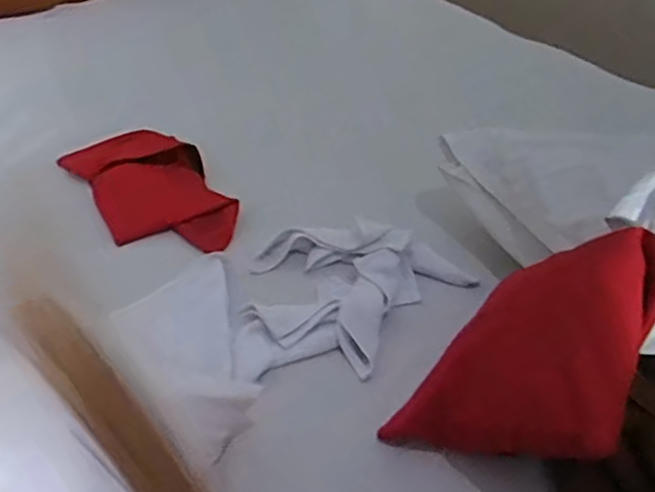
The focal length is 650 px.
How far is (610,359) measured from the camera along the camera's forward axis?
556mm

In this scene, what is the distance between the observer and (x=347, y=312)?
0.80m

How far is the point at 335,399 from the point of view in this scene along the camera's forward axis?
718 mm

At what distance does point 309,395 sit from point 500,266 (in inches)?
13.24

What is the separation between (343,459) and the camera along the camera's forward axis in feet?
2.20

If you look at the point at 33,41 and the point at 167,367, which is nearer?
the point at 167,367

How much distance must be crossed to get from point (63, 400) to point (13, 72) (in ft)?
3.20

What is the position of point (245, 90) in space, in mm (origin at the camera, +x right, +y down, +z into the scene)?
(-158, -305, 1295)

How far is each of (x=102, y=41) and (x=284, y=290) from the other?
821 millimetres

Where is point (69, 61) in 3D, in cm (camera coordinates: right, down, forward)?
(-52.0, -37.4, 137.1)

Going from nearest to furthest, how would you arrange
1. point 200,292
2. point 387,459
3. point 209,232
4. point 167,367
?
1. point 387,459
2. point 167,367
3. point 200,292
4. point 209,232

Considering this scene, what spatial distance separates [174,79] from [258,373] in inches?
31.45

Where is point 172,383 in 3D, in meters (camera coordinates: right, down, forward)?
(-0.167, 0.150, 0.727)

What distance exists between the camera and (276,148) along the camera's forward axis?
1296 millimetres

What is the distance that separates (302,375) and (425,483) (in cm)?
18.1

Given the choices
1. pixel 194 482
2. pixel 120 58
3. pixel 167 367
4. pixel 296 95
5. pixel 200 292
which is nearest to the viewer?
pixel 194 482

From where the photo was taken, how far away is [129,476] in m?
0.57

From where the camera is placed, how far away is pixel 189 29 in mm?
1367

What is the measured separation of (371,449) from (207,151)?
0.83m

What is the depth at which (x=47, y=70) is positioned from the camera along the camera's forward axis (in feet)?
4.46

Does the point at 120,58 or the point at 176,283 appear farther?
the point at 120,58

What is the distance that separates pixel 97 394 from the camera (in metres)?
0.62

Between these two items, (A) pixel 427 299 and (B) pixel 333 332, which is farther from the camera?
(A) pixel 427 299
